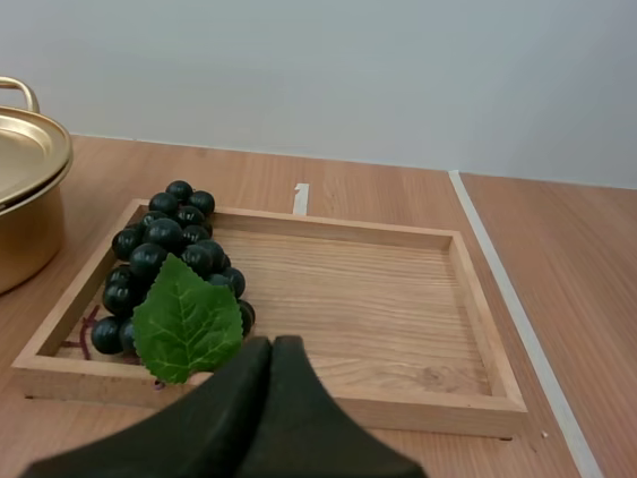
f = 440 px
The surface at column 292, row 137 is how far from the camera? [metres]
0.476 metres
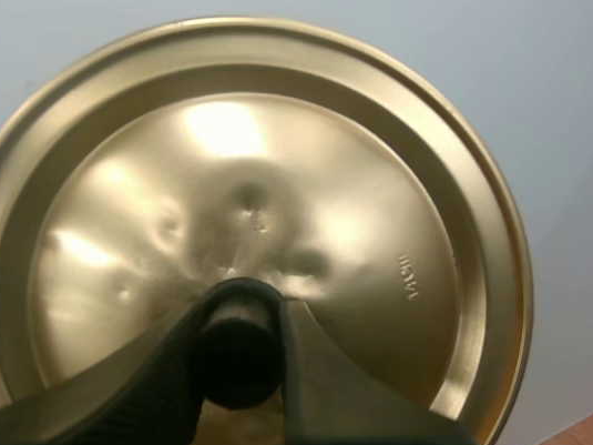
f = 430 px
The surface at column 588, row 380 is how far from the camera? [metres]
0.582 metres
